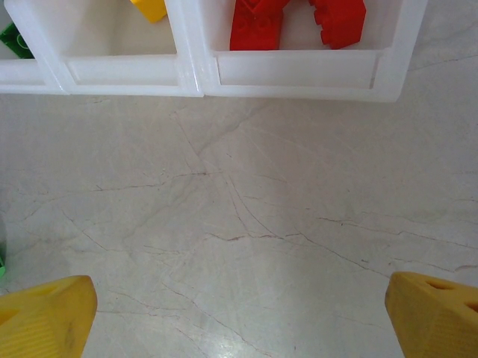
the red container @ x=299, y=68 forward distance from tips along the gripper's pointing direction: 111 mm
sideways and up-down fingertip shift to the red container @ x=299, y=68: right: 34 mm / up: 56 mm
